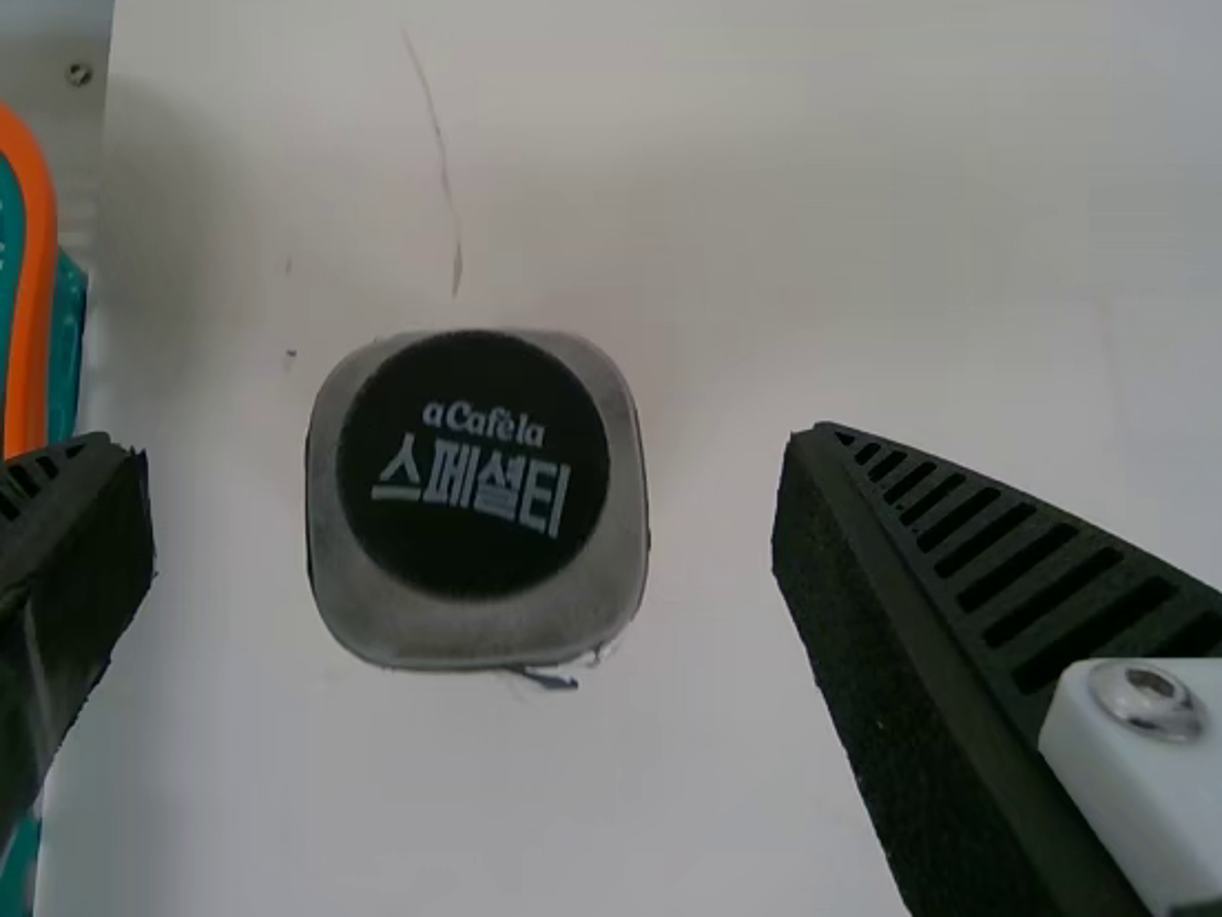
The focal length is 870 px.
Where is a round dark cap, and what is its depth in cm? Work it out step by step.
Position in the image: (474, 457)
Endpoints: (337, 466), (609, 466)
Span in pixels = 609 - 337 = 272 px
Physical span ~ 3.8 cm
Distance = focal length * physical span / span in pixels = 870 * 3.8 / 272 = 12.2 cm
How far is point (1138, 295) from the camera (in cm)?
30.9
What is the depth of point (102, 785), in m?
0.261
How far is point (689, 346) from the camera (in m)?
0.298
